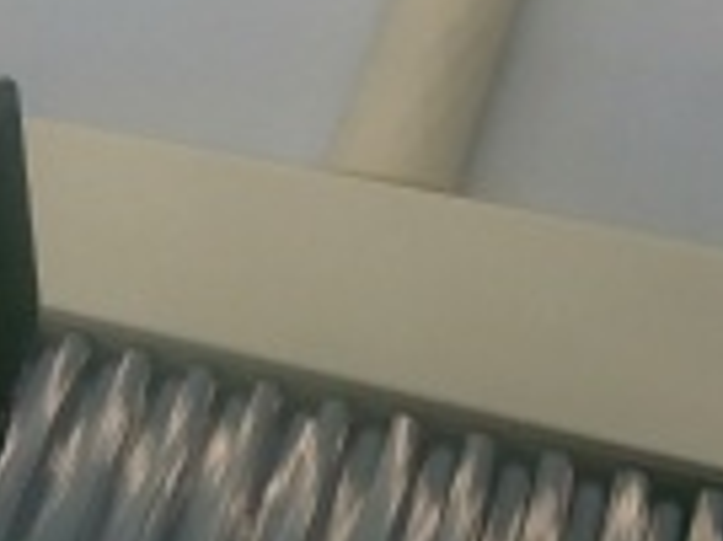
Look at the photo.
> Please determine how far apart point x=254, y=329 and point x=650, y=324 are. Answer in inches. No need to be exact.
2
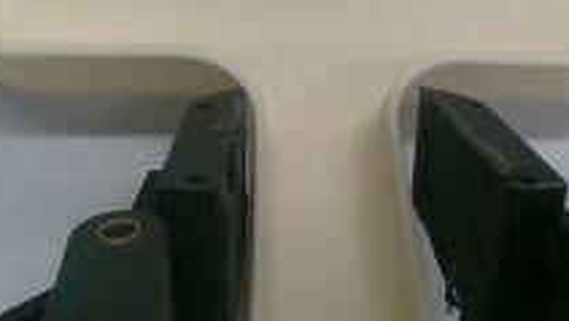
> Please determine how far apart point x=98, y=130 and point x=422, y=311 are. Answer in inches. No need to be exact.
3
